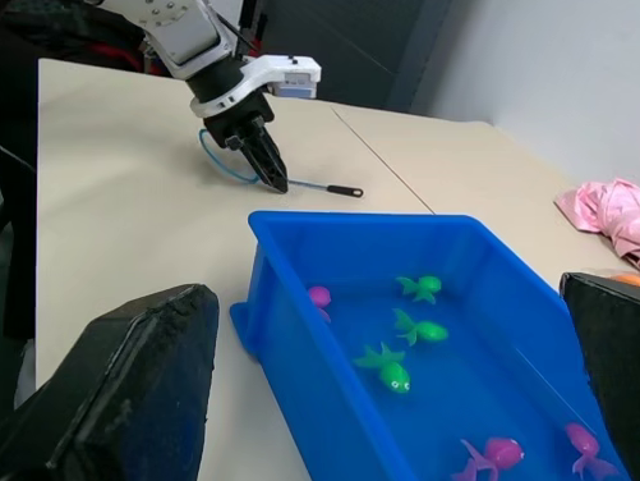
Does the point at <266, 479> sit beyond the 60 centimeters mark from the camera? No.
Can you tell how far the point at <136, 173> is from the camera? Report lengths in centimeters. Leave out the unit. 47.9
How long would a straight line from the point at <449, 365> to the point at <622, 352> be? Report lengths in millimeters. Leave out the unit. 284
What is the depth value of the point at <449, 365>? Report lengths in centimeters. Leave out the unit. 34.8
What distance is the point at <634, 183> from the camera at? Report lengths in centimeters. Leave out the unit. 78.2
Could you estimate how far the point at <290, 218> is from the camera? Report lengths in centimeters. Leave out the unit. 31.1
